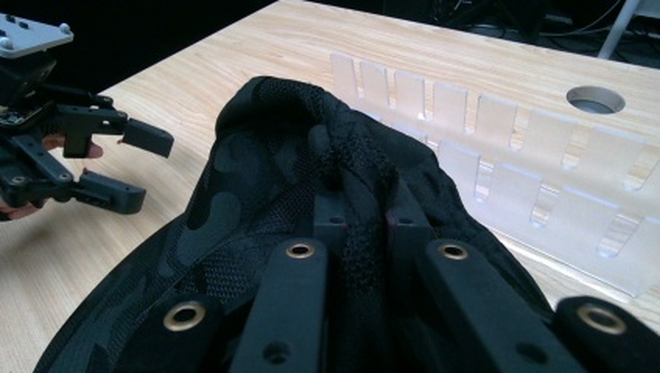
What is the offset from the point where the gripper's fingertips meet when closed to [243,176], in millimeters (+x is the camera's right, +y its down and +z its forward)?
(-43, -10, 21)

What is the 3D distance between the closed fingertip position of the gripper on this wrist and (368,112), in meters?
0.255

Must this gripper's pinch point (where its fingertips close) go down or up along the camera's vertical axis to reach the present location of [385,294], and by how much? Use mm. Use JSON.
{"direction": "down", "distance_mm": 19}

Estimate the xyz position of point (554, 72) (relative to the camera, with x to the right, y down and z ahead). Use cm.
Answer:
(25.7, -13.0, 38.3)

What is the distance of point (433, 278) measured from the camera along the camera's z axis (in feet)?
0.218

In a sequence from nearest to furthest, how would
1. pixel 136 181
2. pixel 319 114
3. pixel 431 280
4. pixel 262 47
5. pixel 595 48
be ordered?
pixel 431 280
pixel 319 114
pixel 136 181
pixel 262 47
pixel 595 48

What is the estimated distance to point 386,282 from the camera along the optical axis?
0.080 m

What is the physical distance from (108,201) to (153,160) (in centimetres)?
15.4

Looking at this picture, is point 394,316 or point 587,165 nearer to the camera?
point 394,316

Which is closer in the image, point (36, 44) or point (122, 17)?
point (36, 44)

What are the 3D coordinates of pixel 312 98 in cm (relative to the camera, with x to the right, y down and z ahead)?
(-0.6, -3.1, 12.0)

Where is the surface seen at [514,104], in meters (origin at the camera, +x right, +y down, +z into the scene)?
(0.136, -0.060, 0.248)

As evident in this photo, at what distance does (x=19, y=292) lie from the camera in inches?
10.88

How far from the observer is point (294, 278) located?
0.213 feet

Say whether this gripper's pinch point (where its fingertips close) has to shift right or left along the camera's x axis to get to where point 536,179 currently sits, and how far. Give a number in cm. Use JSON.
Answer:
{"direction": "right", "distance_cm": 11.4}

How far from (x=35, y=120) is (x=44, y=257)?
0.435 feet

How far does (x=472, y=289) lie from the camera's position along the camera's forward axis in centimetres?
6.0

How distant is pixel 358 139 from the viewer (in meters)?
0.099

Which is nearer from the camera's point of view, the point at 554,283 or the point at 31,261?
the point at 554,283

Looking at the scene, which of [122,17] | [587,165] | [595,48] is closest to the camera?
[587,165]

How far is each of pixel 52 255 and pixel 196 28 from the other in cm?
88.6

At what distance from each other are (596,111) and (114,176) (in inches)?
19.72

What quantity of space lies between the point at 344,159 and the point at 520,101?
1.108ft

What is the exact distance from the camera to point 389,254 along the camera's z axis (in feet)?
0.264

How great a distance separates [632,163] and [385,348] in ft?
0.793

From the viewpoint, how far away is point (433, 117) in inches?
12.10

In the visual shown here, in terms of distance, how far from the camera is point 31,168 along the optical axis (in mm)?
217
